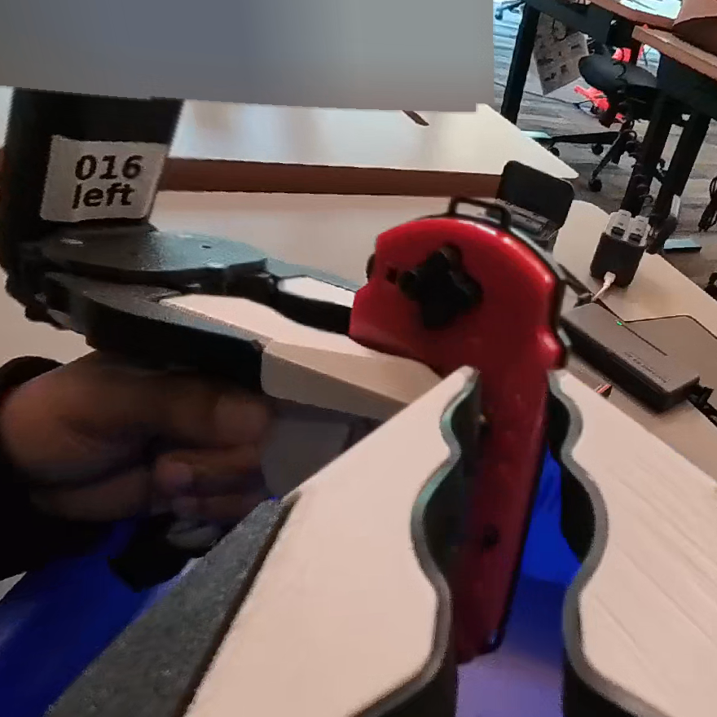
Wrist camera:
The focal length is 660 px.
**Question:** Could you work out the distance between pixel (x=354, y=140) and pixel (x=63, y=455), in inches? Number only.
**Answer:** 25.6

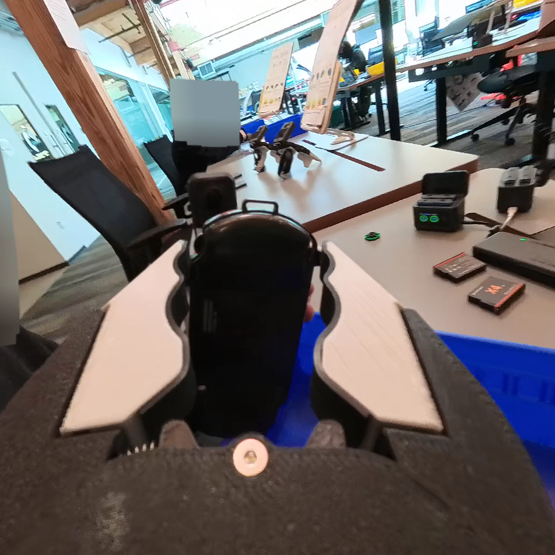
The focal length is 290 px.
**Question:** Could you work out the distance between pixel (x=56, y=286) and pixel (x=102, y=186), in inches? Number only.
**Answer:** 109.0

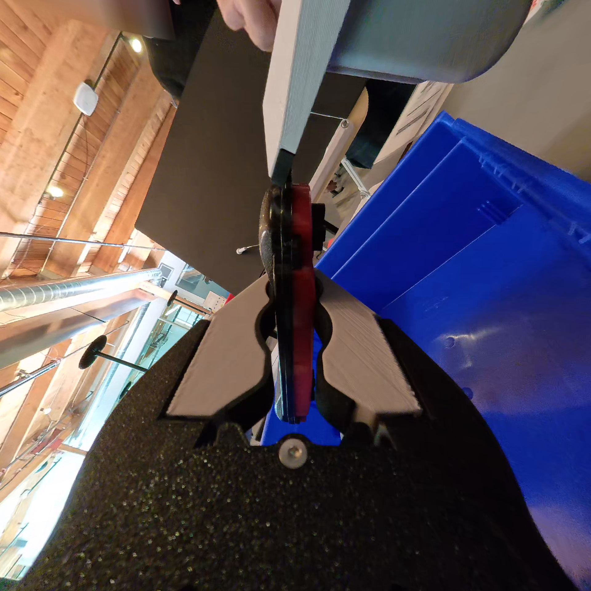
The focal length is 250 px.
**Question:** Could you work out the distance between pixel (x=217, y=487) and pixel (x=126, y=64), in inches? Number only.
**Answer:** 201.8

